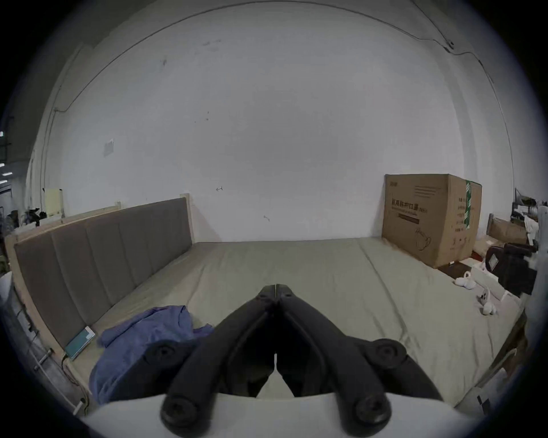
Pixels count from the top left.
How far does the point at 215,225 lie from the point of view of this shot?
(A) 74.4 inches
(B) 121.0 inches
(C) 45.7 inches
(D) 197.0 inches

C

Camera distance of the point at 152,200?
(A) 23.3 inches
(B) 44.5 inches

B

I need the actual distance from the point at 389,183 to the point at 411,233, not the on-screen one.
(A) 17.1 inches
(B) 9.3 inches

A

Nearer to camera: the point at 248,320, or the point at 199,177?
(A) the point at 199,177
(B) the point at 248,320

B

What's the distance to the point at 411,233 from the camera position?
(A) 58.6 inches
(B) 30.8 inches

B

